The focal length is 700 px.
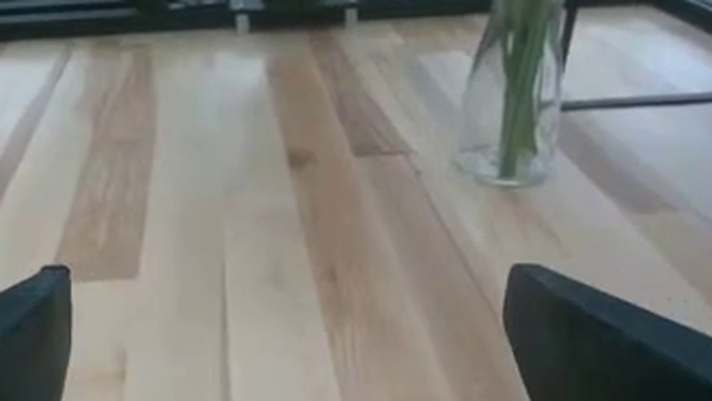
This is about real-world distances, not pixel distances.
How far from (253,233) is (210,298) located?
0.058 m

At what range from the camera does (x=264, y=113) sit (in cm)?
51.5

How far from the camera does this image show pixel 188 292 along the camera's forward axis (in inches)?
13.16

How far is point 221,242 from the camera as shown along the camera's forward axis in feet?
1.218

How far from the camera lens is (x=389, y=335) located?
320 mm

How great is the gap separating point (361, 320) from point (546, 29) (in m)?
0.195

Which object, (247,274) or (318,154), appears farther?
(318,154)

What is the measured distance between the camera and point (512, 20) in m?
0.401

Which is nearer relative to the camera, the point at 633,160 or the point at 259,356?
the point at 259,356

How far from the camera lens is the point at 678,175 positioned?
458 mm

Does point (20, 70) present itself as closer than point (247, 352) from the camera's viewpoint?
No

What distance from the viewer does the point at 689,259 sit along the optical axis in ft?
1.257

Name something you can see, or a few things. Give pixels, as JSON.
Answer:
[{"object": "glass vase", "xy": [518, 61]}]

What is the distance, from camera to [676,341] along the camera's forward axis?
0.282 feet

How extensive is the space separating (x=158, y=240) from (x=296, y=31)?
1.199 feet

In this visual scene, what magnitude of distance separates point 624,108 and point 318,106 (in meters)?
0.218

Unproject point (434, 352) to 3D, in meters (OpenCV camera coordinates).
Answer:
(0.032, 0.065, 0.313)

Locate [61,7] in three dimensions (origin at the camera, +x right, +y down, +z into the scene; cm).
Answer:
(-30.5, -20.1, 67.8)
